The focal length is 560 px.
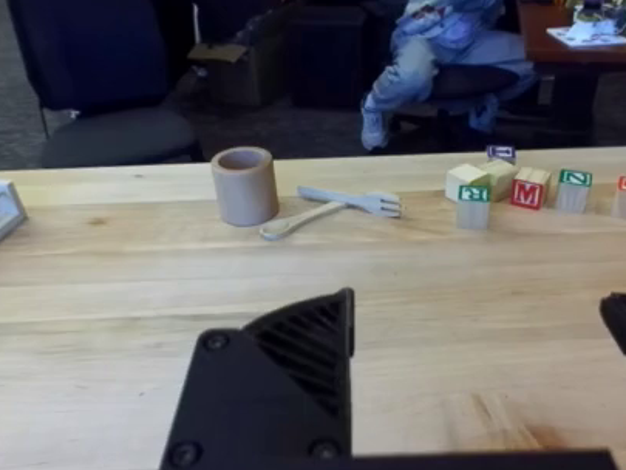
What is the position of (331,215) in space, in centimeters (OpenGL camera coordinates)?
(1.9, 1.9, -56.8)

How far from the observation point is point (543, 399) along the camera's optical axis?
1.168ft

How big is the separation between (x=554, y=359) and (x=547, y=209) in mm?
206

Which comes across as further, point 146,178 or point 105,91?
point 105,91

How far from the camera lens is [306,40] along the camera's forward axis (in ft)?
10.128

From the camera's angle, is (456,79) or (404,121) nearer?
(456,79)

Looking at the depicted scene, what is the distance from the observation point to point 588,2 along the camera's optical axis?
1452 mm

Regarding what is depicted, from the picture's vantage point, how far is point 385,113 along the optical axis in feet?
8.063

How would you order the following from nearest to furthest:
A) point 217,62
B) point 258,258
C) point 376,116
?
point 258,258, point 376,116, point 217,62

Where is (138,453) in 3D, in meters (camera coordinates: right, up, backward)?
(-0.107, -0.135, -0.353)

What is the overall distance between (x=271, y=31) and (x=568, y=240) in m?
3.029

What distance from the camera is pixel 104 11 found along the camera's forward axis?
6.691 ft

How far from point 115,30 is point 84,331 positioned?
1.874 metres

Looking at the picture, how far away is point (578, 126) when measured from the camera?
146.6 centimetres

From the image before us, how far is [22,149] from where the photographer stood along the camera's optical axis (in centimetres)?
308.0

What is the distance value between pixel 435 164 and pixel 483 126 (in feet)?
6.949

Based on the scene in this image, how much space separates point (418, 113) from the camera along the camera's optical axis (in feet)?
9.042

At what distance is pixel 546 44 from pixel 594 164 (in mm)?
917

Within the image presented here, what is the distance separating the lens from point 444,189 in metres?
0.593

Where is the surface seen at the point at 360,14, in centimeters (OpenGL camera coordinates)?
(25.8, 116.2, -300.3)

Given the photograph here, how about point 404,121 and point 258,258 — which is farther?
point 404,121

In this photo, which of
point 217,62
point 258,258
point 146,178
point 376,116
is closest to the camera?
point 258,258

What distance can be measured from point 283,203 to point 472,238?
0.199 meters
